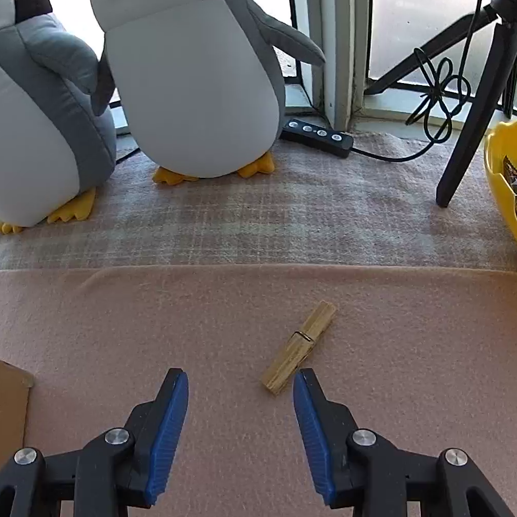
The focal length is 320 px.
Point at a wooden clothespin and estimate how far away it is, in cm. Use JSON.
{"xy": [297, 347], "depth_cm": 17.1}
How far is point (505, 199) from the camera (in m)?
0.144
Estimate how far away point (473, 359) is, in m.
0.159
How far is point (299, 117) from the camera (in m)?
0.269
